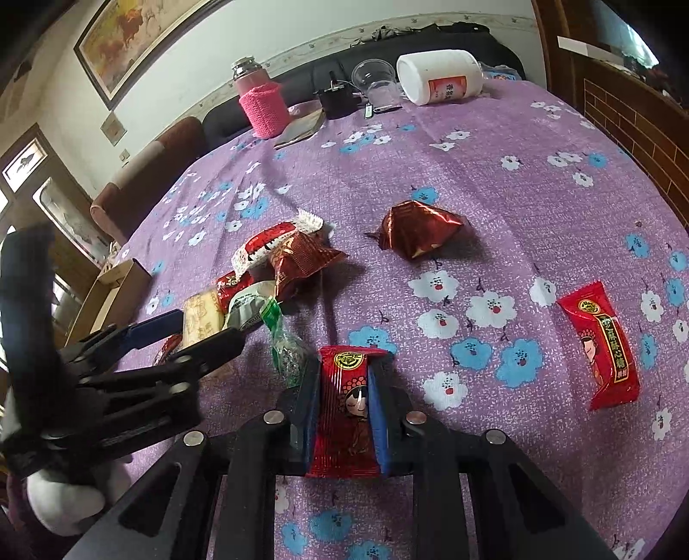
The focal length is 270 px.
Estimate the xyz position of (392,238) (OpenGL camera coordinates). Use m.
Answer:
(0.028, 0.032, -0.138)

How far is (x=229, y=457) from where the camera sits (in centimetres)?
6.2

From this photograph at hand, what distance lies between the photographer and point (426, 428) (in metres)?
0.072

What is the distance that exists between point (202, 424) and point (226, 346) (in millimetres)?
63

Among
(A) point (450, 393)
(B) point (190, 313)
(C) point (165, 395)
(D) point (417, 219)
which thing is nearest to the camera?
(C) point (165, 395)

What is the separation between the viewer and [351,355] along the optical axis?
0.385ft

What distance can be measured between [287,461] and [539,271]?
15.2 centimetres

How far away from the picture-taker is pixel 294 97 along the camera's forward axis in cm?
107.2

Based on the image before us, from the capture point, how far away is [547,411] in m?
0.083

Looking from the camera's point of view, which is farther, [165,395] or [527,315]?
[527,315]

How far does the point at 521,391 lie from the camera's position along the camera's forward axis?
94mm

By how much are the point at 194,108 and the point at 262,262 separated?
199.2 centimetres

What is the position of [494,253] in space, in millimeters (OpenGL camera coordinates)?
(92, 27, -138)

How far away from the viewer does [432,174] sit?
0.196m

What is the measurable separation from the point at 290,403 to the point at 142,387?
0.075 m

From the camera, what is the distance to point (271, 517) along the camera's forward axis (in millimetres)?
45

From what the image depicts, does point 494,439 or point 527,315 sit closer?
point 494,439

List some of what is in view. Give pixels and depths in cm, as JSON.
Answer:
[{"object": "dark red foil pack", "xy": [420, 228], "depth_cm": 13.7}, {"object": "red candy pack", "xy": [346, 413], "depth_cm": 10.3}]
